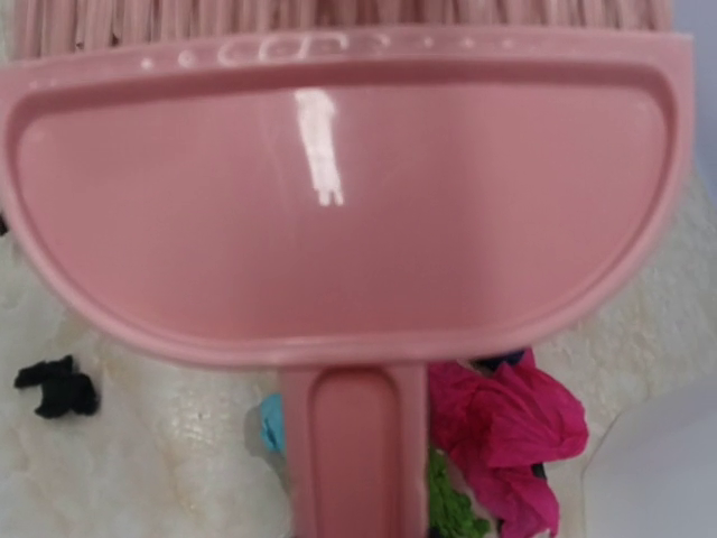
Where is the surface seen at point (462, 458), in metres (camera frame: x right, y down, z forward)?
(0.055, 0.095, 0.275)

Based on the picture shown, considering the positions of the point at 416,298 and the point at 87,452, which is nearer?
the point at 416,298

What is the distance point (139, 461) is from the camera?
22.2 centimetres

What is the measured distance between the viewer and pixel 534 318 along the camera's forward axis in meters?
0.089

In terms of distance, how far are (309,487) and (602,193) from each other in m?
0.068

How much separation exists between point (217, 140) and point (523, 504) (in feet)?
0.813

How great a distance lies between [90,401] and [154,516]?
54mm

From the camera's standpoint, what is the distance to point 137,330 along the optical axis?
0.087 meters

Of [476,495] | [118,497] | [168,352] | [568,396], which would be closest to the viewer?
[168,352]

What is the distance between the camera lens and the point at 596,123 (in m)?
0.088

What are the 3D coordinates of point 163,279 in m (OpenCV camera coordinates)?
(-0.030, 0.002, 0.088)

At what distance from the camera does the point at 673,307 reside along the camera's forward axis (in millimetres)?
438

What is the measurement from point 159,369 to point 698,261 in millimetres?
480

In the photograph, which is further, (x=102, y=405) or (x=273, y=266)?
(x=102, y=405)

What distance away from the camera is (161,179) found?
87mm

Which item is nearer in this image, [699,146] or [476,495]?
[476,495]

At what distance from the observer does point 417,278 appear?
0.291 ft

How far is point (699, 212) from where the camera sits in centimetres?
53.0

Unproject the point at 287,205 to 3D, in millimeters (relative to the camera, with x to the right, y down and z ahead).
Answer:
(-10, -10, 88)

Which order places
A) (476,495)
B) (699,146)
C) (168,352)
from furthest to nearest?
(699,146), (476,495), (168,352)

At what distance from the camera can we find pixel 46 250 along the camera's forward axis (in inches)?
3.41

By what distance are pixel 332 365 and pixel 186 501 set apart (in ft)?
0.565

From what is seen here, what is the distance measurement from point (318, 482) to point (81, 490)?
0.536 feet
